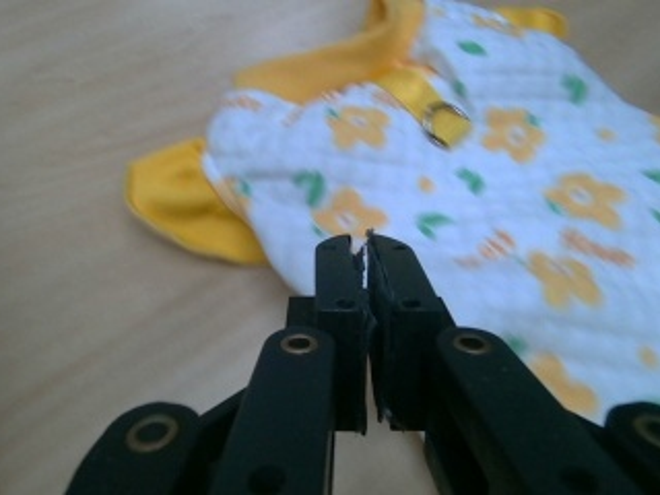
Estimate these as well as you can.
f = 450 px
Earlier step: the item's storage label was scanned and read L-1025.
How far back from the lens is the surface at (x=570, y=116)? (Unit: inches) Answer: It's roughly 8.3 inches from the lens.
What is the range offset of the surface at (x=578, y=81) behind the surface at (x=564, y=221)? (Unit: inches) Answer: The surface at (x=578, y=81) is 1.6 inches farther back.
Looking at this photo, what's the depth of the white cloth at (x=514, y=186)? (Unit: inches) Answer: It's roughly 7.5 inches from the lens.
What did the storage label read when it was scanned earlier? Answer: The storage label read L-1025.
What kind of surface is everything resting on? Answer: A light, wood-look surface
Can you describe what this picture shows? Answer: A black gripper is held over a white quilted garment with a yellow-orange flower print, yellow trim and a metal ring, lying on a pale wood-look surface.
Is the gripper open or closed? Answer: The gripper is closed, or very nearly so, with its two jaws together.
